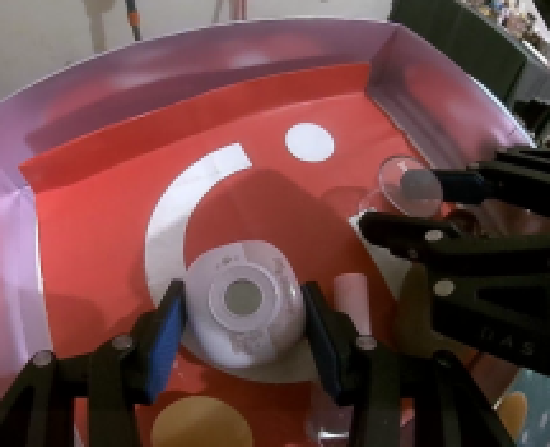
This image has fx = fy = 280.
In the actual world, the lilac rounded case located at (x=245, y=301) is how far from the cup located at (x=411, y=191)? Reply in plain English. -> approx 9.2 centimetres
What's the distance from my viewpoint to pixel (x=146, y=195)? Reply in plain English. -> Maybe 14.2 centimetres.
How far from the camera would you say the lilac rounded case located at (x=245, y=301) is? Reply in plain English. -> Somewhere near 9.9 centimetres.
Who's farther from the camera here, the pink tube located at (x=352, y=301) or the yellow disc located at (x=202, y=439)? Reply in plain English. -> Farther: the pink tube
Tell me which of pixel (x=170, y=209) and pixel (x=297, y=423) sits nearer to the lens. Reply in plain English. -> Pixel (x=297, y=423) is closest.
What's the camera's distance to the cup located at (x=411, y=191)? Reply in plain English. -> Roughly 12.5 centimetres from the viewpoint.
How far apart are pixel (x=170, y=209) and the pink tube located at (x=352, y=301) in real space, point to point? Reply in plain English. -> Roughly 10.1 centimetres in a straight line.
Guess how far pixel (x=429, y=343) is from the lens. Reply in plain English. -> It's roughly 10.7 centimetres from the lens.
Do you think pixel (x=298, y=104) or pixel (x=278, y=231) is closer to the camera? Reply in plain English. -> Pixel (x=278, y=231), by the look of it.
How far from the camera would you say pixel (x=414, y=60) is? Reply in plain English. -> Roughly 17.4 centimetres from the viewpoint.
